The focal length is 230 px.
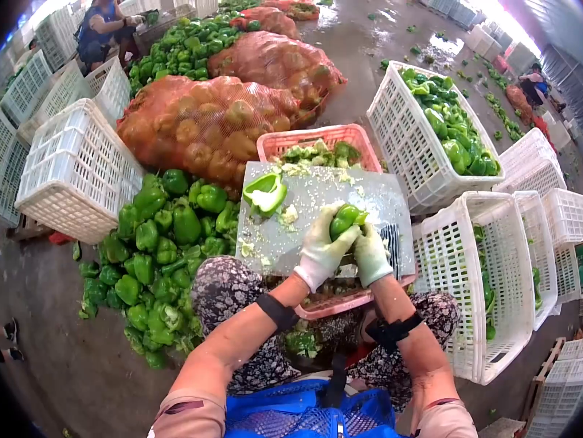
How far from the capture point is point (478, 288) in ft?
1.16

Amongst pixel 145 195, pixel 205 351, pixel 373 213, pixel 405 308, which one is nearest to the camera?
pixel 205 351

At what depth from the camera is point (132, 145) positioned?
65.3 centimetres

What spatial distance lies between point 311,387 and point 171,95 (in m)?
0.97

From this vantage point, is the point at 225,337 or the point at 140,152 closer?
the point at 225,337

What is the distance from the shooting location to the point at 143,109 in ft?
2.15

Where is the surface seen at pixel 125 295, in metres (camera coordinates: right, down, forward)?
(-0.522, 0.242, 0.528)

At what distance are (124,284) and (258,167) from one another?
561mm

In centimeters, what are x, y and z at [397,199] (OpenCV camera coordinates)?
(30.0, -5.3, 58.2)

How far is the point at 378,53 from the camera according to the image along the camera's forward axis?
1.25 metres

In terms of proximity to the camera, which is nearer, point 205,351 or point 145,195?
point 205,351

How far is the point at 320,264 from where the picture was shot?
0.34 m

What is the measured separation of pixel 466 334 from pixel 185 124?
102.4cm

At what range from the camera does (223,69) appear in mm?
877

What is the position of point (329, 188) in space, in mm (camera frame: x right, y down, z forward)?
(101, -80, 584)

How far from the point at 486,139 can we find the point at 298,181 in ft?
2.39

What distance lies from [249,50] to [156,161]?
0.67 metres

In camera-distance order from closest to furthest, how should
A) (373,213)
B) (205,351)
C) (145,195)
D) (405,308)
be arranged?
(205,351), (405,308), (373,213), (145,195)

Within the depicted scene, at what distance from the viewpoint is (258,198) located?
1.665 ft

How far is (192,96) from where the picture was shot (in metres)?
0.61

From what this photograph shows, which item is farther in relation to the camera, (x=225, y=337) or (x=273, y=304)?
(x=273, y=304)

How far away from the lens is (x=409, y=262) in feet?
1.73

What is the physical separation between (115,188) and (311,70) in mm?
857
